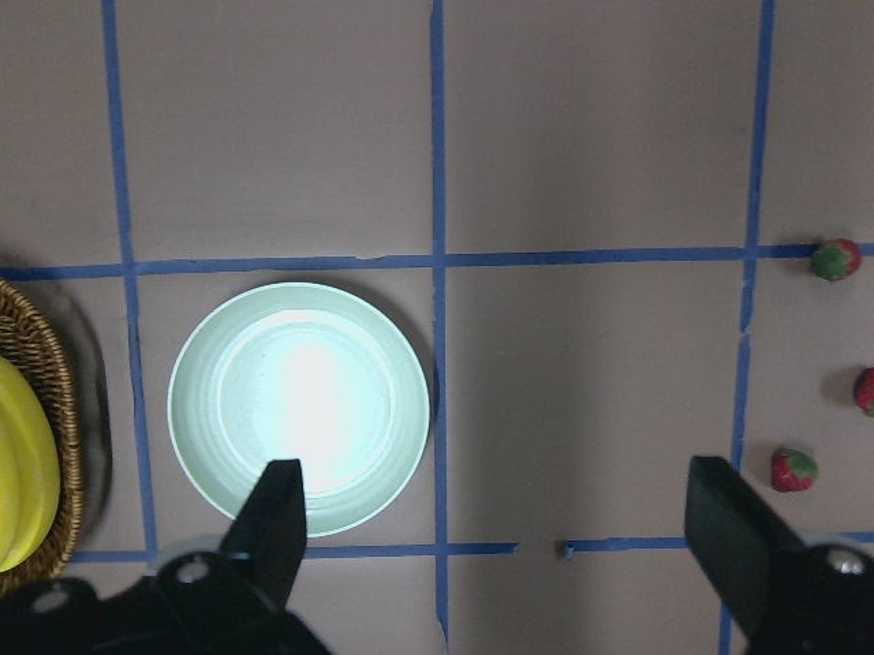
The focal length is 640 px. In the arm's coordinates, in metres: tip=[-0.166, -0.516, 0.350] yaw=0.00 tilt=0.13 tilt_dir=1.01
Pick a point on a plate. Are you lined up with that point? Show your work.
Plate: pixel (298, 371)
Going straight down, the gripper lands at: (444, 330)
Gap right in the picture ≈ -0.115 m
Gap up in the picture ≈ -0.030 m
Picture right, in the arm's axes = (cos(yaw), sin(yaw)) = (cos(0.00), sin(0.00)) = (1.000, 0.000)
Picture up, in the arm's axes = (-sin(yaw), cos(yaw)) = (0.000, 1.000)
Move = gap right × picture right + gap up × picture up = -0.115 × (1.000, 0.000) + (-0.030) × (0.000, 1.000) = (-0.115, -0.030) m
New position = tip + move = (-0.166, -0.516) + (-0.115, -0.030) = (-0.281, -0.546) m
Distance to move = √((-0.115)² + (-0.030)²) = 0.119 m
Lined up (within 0.02 m)? 0.119 ≥ 0.02, so no
